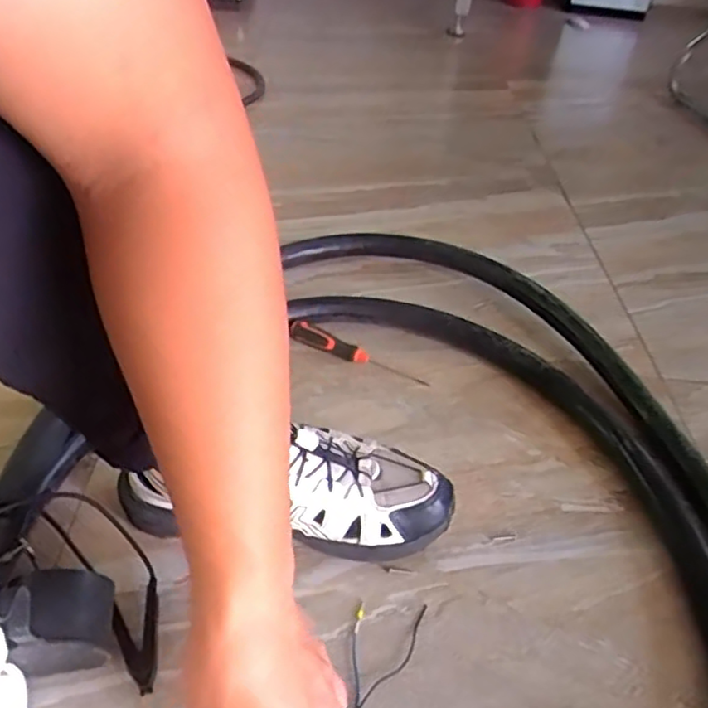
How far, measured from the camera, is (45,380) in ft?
1.10

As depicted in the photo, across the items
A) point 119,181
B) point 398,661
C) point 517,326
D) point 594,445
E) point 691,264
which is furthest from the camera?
point 691,264

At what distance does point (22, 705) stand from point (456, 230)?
84.0cm

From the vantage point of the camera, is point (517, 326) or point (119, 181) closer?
point (119, 181)

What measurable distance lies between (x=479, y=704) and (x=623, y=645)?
0.14 meters

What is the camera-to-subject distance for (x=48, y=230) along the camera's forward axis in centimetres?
27.1

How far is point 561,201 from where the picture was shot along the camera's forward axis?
1.13 metres

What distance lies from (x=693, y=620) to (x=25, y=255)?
558 millimetres

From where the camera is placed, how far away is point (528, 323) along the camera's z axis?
2.692 feet

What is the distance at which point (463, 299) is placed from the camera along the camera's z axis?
87.5 centimetres

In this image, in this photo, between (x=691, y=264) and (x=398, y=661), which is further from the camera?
(x=691, y=264)

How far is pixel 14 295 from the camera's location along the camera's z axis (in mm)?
292

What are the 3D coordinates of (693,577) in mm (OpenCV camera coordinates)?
(294, 194, 554)

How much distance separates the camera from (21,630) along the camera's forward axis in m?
0.38

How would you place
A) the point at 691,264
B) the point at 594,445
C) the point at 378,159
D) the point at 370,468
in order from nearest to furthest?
the point at 370,468
the point at 594,445
the point at 691,264
the point at 378,159

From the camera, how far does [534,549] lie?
564mm

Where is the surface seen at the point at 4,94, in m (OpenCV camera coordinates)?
(-0.108, -0.080, 0.198)

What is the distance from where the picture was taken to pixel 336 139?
4.947 feet

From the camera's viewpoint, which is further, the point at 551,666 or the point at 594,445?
the point at 594,445

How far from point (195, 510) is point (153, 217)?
0.13m

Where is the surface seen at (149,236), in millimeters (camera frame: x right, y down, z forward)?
(-72, -41, 225)

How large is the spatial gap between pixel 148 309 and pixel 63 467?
37.7 centimetres

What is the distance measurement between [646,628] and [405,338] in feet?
1.30
